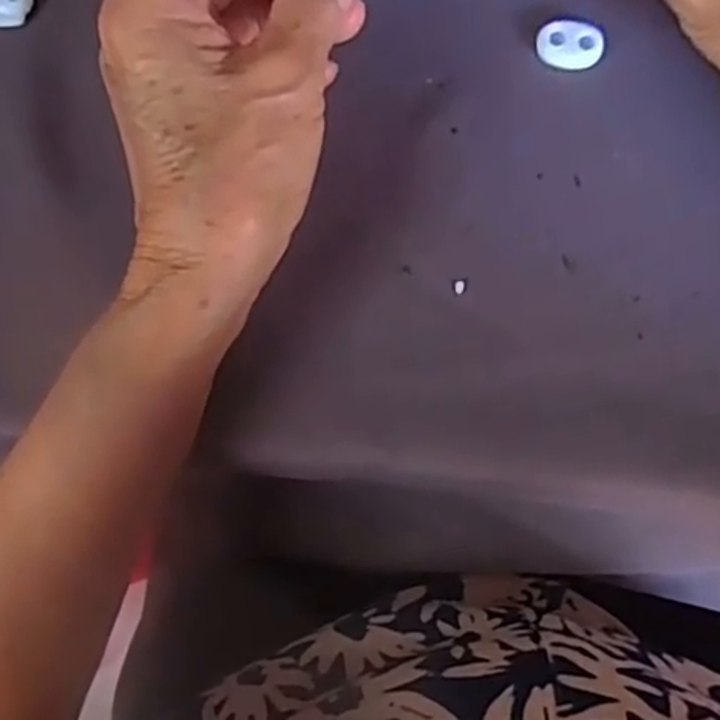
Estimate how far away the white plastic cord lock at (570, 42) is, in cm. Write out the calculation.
Opposite edges: (534, 46), (605, 46)
Actual size ≈ 2.5 cm
Size in pixels = 605 − 534 = 71 px
Focal length ≈ 860 px
Depth = focal length × actual size / size in pixels = 860 × 2.5 / 71 = 30.3 cm
